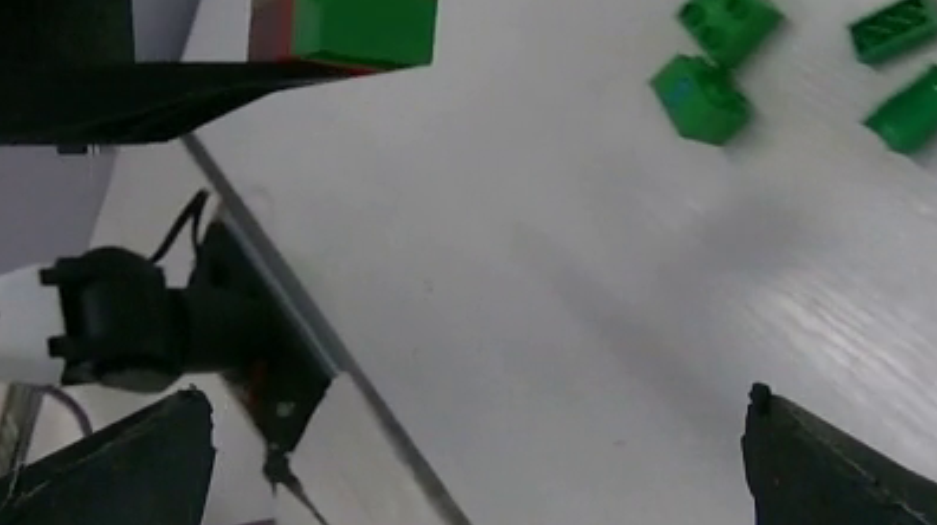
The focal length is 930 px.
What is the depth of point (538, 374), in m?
0.49
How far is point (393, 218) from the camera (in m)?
0.58
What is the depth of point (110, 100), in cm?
26.2
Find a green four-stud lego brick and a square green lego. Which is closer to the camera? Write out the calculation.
Green four-stud lego brick: pixel (351, 17), depth ≈ 24.3 cm
Square green lego: pixel (729, 15), depth ≈ 38.8 cm
Compare the depths: 24.3 < 38.8
Closer to the camera: green four-stud lego brick
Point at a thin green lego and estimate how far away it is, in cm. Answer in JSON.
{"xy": [912, 22], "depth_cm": 34.5}
